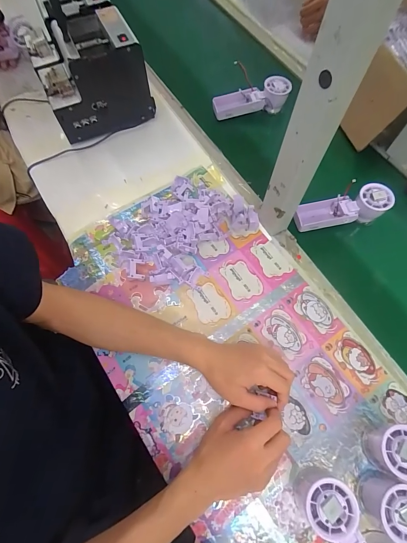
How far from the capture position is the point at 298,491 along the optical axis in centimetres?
35.8

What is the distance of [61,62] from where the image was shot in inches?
23.33

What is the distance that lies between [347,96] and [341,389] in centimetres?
36.9

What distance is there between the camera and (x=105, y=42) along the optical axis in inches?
21.23

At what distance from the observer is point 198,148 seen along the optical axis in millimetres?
596

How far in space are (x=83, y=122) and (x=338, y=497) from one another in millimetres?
721

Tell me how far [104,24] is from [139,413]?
0.684 metres

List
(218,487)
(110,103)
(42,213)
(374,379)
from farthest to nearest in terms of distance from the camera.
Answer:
(42,213)
(110,103)
(374,379)
(218,487)

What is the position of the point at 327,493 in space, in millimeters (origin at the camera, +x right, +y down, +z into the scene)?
(140, 252, 315)

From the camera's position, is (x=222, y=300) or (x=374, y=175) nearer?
(x=222, y=300)

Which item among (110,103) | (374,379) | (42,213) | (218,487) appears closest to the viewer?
(218,487)

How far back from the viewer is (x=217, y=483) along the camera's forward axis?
328 mm

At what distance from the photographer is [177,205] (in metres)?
0.506

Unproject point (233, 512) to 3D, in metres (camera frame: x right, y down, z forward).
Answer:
(0.038, 0.305, 0.352)

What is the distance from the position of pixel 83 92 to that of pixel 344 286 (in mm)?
595

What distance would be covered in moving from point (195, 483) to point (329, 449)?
187 millimetres

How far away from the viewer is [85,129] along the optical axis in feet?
1.916

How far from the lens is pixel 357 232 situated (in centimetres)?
56.0

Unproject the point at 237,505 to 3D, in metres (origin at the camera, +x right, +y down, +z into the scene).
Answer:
(0.043, 0.299, 0.356)

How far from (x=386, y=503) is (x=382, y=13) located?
0.473m

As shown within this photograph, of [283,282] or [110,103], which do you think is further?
[110,103]

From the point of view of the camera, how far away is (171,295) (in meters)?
0.465

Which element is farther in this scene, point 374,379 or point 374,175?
point 374,175
